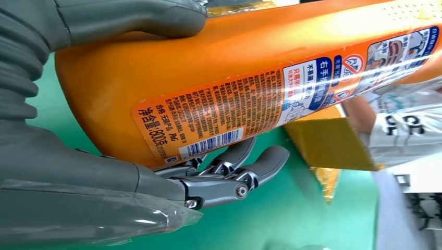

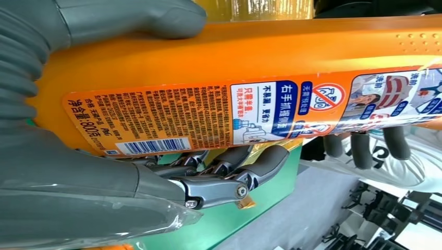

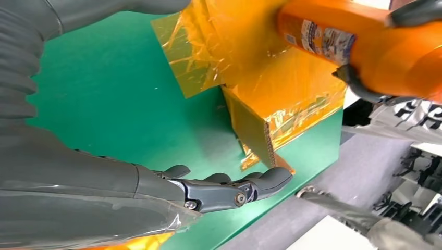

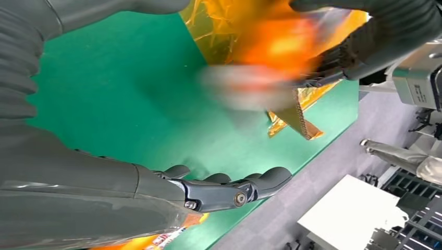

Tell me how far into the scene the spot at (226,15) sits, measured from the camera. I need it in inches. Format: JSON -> {"value_in": 10.2}
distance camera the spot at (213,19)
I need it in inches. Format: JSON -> {"value_in": 10.0}
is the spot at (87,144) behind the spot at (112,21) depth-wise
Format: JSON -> {"value": true}
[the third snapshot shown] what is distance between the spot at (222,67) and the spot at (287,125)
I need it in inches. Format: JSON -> {"value_in": 6.4}
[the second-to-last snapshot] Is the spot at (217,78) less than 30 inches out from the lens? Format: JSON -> {"value": true}
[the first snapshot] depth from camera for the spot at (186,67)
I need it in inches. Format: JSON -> {"value_in": 3.5}
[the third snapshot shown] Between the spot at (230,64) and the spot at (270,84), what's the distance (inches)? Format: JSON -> {"value_in": 2.9}
